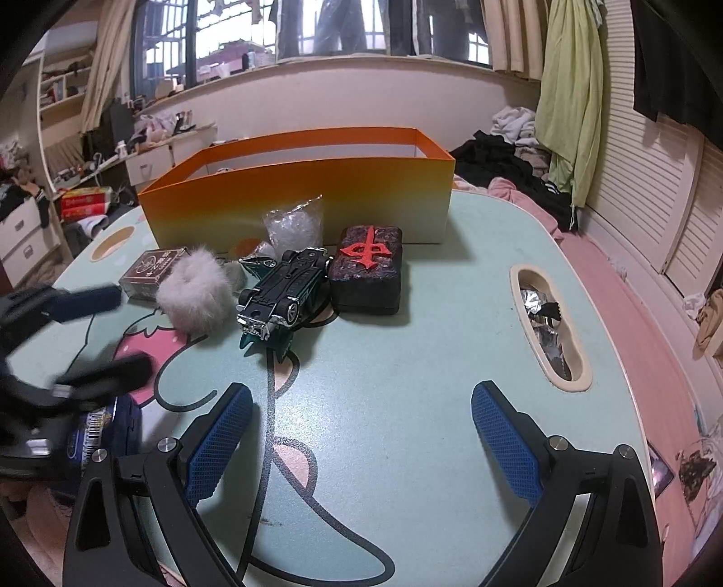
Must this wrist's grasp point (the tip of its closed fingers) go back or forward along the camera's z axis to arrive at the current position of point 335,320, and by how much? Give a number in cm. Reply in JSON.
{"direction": "forward", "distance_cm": 2.1}

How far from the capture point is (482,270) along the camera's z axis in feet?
0.588

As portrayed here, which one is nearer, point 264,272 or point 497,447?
point 497,447

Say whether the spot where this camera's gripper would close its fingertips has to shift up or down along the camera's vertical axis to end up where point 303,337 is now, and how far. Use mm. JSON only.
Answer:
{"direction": "up", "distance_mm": 21}

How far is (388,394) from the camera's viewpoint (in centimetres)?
11.8

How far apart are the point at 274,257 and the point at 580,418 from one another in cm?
19.1

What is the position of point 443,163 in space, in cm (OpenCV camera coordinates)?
(5.1, -8.9, 15.1)

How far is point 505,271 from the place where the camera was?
0.178 metres

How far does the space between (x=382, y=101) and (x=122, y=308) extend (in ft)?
4.671

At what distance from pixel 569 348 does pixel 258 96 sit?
5.495 ft

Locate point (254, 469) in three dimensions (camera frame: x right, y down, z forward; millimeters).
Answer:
(-43, 65, 92)

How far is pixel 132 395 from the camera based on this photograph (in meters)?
0.111

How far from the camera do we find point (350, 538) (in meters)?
0.074

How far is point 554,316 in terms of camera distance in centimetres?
14.6

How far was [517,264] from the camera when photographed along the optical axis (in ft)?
0.599

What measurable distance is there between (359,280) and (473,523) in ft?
0.393

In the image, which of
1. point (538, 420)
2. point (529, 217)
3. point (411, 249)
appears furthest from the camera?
point (529, 217)

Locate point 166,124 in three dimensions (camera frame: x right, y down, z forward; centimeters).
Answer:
(-117.5, -110.2, 109.7)

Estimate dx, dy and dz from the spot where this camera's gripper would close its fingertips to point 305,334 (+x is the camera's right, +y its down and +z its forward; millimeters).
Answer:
(-30, -22, 15)

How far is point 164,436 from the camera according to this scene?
0.320 feet

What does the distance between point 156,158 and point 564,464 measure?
1640 millimetres

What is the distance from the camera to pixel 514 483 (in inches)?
2.51

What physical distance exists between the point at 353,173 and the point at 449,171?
0.061 meters

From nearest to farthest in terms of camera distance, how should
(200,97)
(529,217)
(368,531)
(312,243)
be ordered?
(368,531), (312,243), (529,217), (200,97)

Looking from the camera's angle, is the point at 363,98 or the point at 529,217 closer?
the point at 529,217

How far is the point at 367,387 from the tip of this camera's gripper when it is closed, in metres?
0.008

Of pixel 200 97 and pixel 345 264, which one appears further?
pixel 200 97
